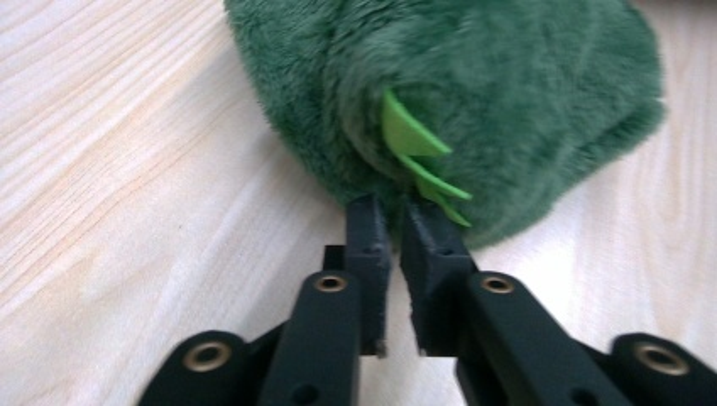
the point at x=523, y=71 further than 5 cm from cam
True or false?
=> true
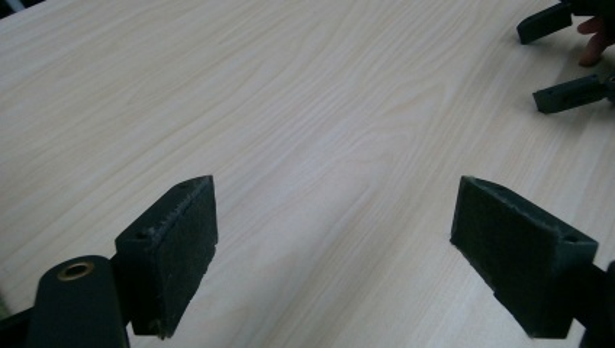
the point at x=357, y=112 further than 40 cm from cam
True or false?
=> false
